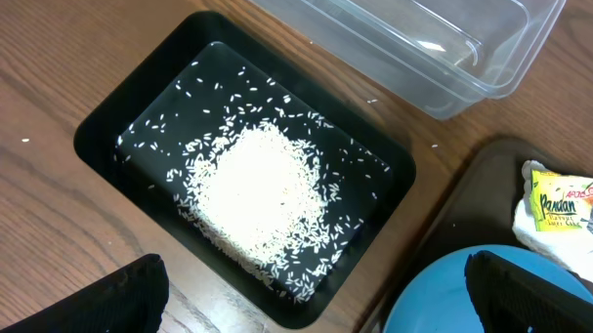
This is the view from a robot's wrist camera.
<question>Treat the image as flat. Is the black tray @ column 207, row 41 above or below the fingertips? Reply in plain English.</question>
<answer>In the image, the black tray @ column 207, row 41 is above the fingertips.</answer>
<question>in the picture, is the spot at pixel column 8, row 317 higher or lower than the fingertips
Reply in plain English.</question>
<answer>In the picture, the spot at pixel column 8, row 317 appears lower than the fingertips.</answer>
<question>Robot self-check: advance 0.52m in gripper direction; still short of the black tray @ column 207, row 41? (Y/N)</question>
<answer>N</answer>
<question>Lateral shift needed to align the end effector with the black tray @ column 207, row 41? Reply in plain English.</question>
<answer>Compared with the fingertips, the black tray @ column 207, row 41 sits off to the side by 0.117m left.</answer>
